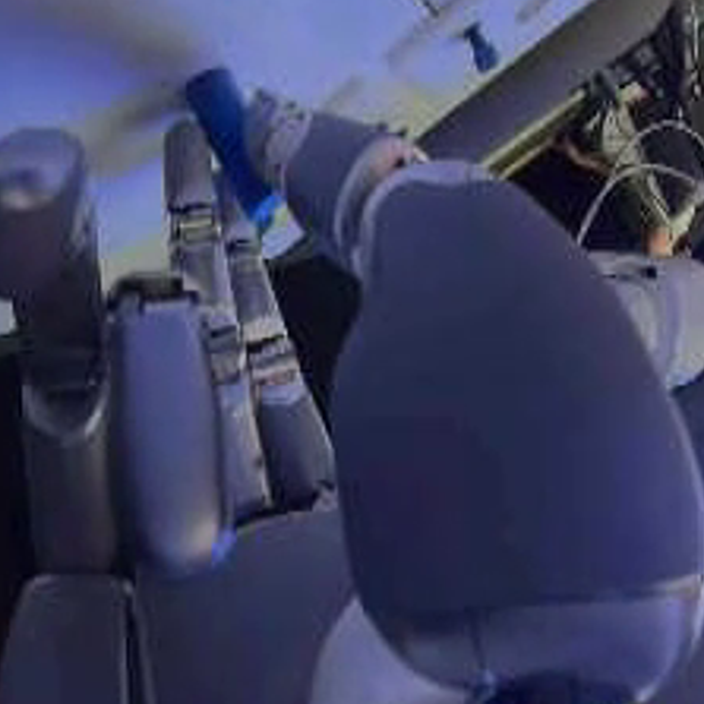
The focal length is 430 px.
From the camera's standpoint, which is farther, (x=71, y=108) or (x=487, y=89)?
(x=487, y=89)

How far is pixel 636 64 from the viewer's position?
1.995 ft

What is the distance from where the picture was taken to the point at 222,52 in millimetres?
124

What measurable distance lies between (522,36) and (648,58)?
0.604 m

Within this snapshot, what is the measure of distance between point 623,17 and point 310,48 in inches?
16.77

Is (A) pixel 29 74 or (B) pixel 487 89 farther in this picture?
(B) pixel 487 89

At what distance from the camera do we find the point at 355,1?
136 mm

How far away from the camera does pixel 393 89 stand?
8.67 inches

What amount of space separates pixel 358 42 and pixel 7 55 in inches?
5.39

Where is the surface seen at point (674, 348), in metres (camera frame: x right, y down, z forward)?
(0.286, 0.009, 0.317)

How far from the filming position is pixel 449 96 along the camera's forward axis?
28.7 centimetres

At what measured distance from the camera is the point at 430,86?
246 mm

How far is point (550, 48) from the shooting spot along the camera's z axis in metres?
0.319

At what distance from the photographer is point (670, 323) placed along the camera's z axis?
0.313 meters

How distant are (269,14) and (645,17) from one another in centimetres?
55.4

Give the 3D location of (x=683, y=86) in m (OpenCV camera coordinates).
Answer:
(0.595, -0.348, 0.548)

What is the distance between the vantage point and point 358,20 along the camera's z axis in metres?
0.148

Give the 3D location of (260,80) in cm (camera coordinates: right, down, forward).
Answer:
(-3.7, -8.6, 15.1)

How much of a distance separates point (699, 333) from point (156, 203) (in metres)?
0.448
